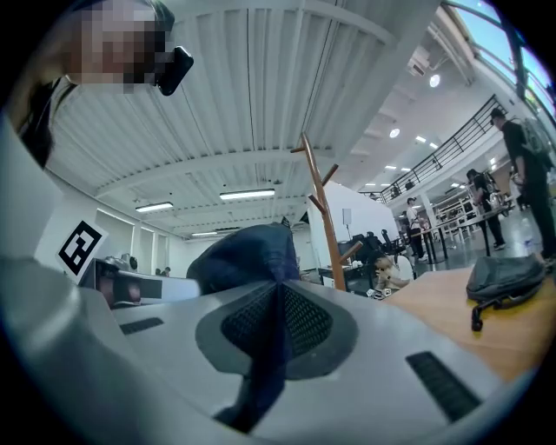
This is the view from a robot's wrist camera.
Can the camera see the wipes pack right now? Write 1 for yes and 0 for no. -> 0
